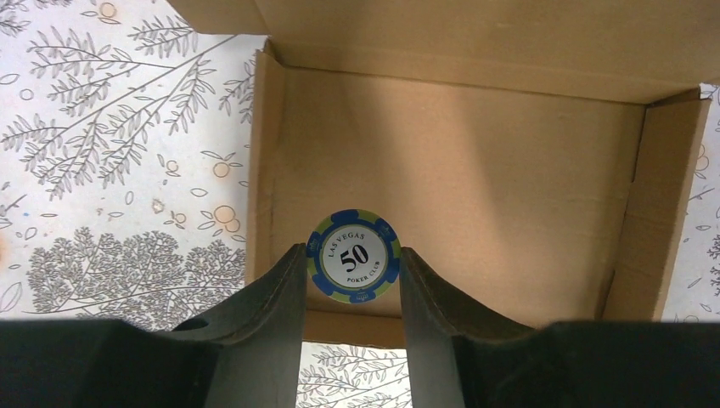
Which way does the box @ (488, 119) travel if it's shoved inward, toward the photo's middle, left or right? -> left
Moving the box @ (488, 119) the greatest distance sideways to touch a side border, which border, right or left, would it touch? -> left
